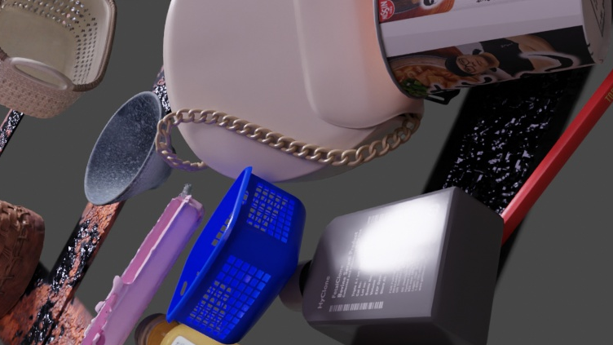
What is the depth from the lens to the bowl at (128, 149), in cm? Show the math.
Opposite edges: (128, 99), (127, 199)
Actual size across the view ≈ 11.1 cm
Size in the image = √((128 - 127)² + (199 - 99)²) = 100 px
Focal length ≈ 750 px
Distance from the camera = focal length · actual size / size in the image = 750 · 11.1 / 100 = 83.2 cm
